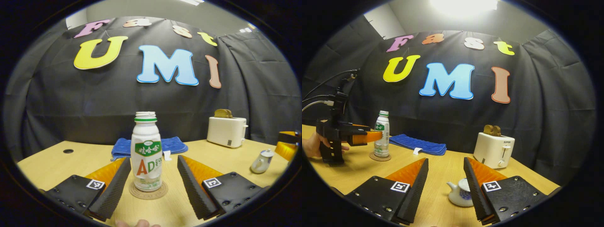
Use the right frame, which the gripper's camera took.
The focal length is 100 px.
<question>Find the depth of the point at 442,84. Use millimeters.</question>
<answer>645 millimeters</answer>
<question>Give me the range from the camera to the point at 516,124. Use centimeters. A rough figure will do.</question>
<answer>58 centimeters</answer>
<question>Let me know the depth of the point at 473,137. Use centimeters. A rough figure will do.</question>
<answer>61 centimeters</answer>
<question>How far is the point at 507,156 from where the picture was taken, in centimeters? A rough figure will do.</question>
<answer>33 centimeters</answer>
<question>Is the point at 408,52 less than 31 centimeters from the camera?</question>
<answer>no</answer>
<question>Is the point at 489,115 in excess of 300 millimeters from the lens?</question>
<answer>yes</answer>
